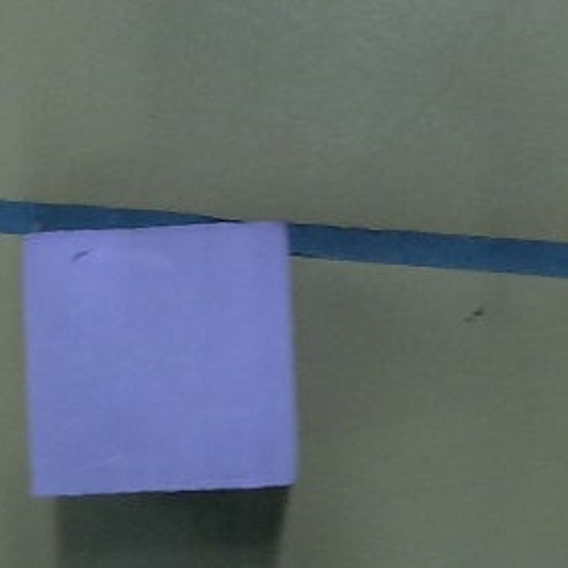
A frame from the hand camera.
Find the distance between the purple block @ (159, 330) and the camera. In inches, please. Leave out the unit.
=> 8.4
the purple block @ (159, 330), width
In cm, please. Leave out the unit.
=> 6.1
